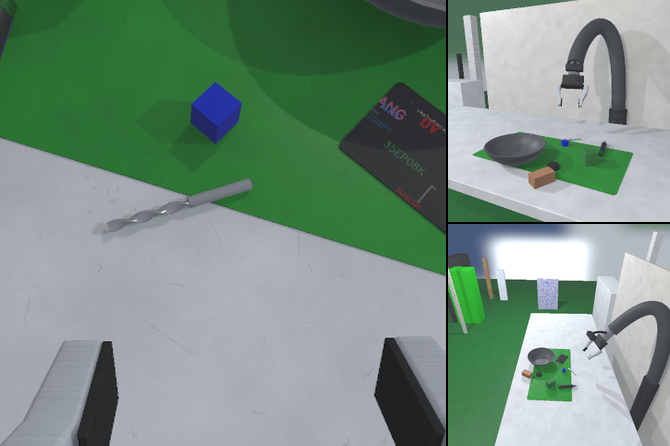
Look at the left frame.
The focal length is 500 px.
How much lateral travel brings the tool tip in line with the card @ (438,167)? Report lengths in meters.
0.109 meters to the right, more or less.
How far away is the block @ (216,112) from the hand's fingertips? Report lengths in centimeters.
Close to 15.0 centimeters.
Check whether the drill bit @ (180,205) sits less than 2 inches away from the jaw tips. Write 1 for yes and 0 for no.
0
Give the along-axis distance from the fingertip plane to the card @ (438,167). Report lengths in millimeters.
148 millimeters in the pointing direction.
